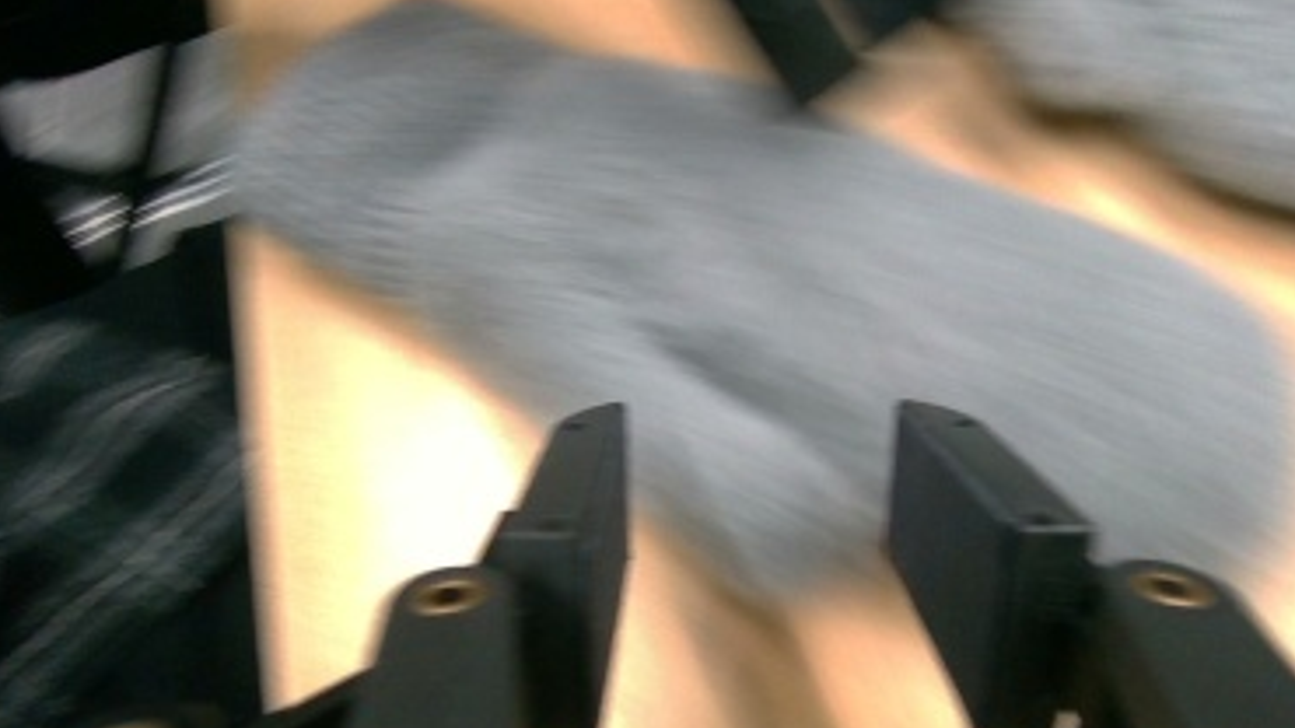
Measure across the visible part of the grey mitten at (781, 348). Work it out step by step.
Real span: about 24.8 cm
Edge pixels: (246, 128), (1255, 544)
Apparent span = sqrt((1255 - 246)^2 + (544 - 128)^2) = 1091 px
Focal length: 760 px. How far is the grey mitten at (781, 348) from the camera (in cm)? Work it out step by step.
Distance from the camera = focal length * real span / apparent span = 760 * 24.8 / 1091 = 17.3 cm
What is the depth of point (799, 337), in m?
0.161
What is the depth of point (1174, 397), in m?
0.152
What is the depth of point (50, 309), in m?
0.291
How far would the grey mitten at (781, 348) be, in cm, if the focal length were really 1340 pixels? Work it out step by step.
Distance from the camera = focal length * real span / apparent span = 1340 * 24.8 / 1091 = 30.5 cm
